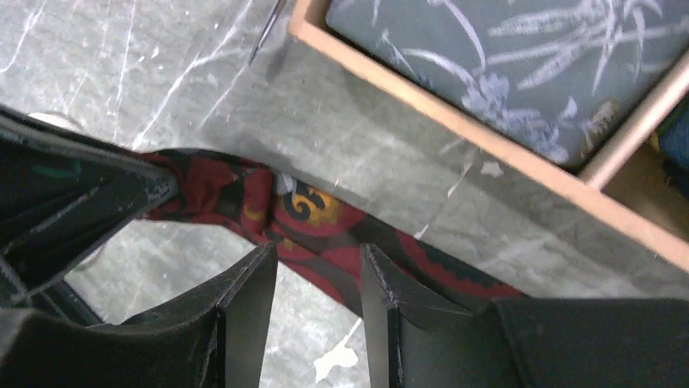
> Give the distance from the end effector fingertips to the wooden tray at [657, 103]. Give it in cm.
Around 11.4cm to the wooden tray.
